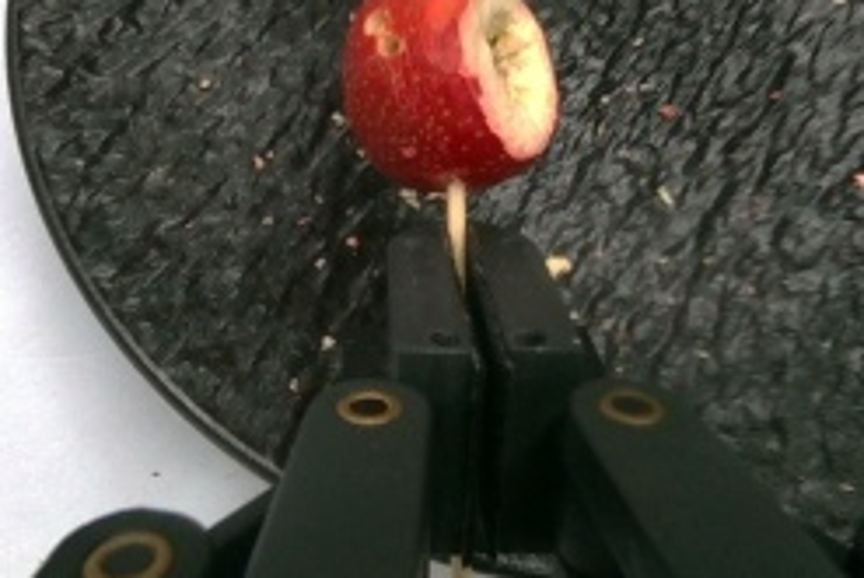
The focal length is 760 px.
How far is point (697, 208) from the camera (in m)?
0.147
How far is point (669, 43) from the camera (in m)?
0.159
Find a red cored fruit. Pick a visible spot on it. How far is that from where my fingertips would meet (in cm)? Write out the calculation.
Where the fingertips would meet: pixel (443, 292), depth ~ 11.4 cm
Red cored fruit: pixel (445, 64), depth ~ 8.6 cm
Forward = object depth - fingertip depth = 8.6 - 11.4 = -2.8 cm
Right of the fingertips ~ -0.2 cm
Down from the fingertips ~ -2.8 cm
Total distance = sqrt(forward**2 + right**2 + down**2) = sqrt((-2.8)**2 + (-0.2)**2 + (-2.8)**2) = 4.0 cm
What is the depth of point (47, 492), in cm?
13.0
